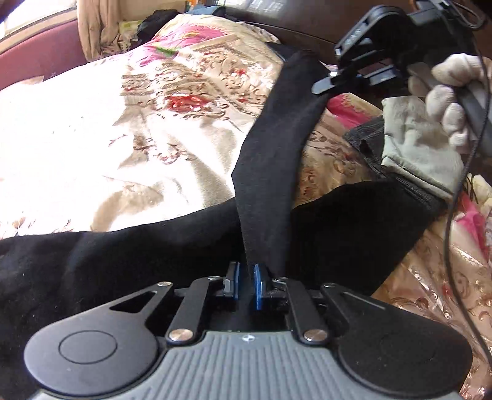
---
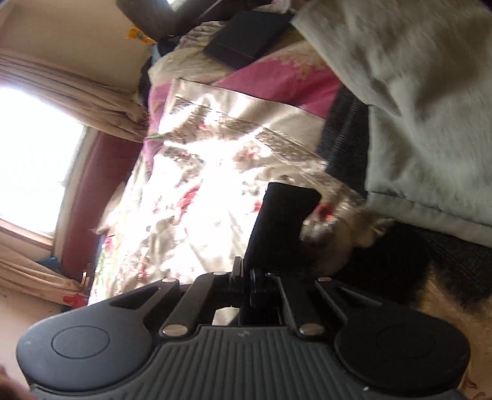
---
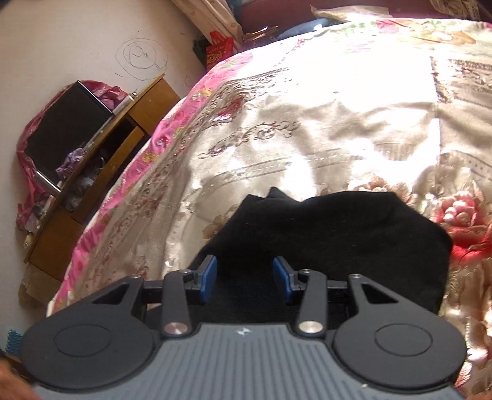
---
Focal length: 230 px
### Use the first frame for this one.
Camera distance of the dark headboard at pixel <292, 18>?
0.615 m

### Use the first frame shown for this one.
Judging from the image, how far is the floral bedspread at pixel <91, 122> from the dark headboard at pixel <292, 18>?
0.774 m

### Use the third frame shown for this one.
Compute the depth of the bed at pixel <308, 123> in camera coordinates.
0.382 m

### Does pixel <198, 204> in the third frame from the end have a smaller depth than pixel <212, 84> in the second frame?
yep

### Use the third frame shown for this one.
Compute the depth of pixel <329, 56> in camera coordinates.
0.516 m

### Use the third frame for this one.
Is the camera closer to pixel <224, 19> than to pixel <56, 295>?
nope

